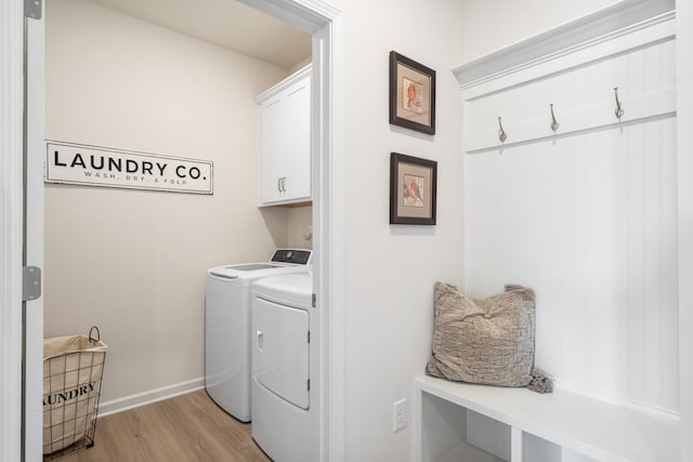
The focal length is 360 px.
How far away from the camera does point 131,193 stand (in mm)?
2561

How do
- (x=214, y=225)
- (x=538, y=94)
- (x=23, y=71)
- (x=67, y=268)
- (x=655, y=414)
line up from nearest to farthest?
1. (x=23, y=71)
2. (x=655, y=414)
3. (x=538, y=94)
4. (x=67, y=268)
5. (x=214, y=225)

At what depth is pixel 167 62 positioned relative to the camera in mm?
2709

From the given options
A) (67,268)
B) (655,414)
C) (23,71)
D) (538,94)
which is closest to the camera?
(23,71)

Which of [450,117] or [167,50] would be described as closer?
[450,117]

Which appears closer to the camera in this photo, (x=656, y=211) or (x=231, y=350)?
(x=656, y=211)

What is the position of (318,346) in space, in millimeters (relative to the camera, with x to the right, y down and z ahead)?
(-108, 454, 1417)

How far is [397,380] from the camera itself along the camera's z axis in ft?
5.28

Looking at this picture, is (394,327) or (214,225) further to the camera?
(214,225)

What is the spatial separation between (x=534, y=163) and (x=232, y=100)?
2.40 m

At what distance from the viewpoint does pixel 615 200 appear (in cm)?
146

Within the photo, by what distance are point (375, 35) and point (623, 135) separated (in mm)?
1086

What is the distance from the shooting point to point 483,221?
192 cm

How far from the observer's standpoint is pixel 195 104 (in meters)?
2.84

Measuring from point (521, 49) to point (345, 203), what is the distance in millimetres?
1148

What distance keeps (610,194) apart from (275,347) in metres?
1.68

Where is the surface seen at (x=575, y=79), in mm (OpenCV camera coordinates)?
(996, -660, 1573)

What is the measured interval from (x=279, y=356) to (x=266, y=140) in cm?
188

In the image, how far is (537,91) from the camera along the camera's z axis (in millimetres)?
1695

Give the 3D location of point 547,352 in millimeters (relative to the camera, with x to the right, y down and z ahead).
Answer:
(925, 558, 1665)

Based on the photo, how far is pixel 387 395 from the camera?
5.15 feet

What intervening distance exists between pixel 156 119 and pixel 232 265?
4.02ft

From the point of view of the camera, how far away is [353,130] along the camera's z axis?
1459mm
